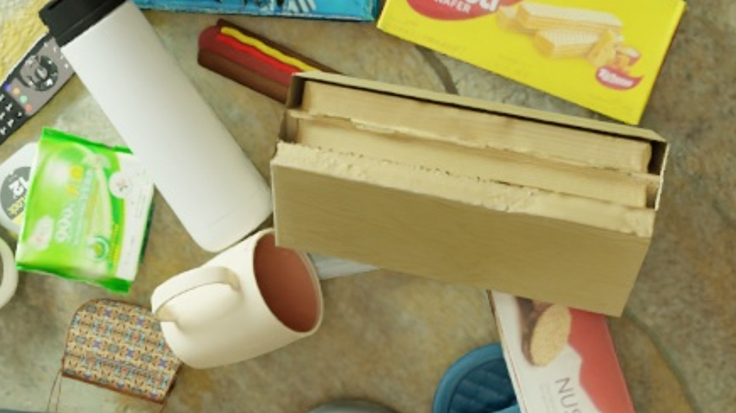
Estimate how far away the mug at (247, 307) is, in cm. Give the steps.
Edge pixels: (165, 338), (315, 269)
Real span ≈ 12.2 cm
Span in pixels = √((315 - 165)² + (338 - 269)²) = 165 px
Focal length ≈ 1550 px
Distance = focal length × real span / span in pixels = 1550 × 12.2 / 165 = 114.6 cm
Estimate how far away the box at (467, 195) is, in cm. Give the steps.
Edge pixels: (274, 150), (655, 228)
Real span ≈ 26.3 cm
Span in pixels = √((655 - 274)² + (228 - 150)²) = 389 px
Distance = focal length × real span / span in pixels = 1550 × 26.3 / 389 = 104.8 cm
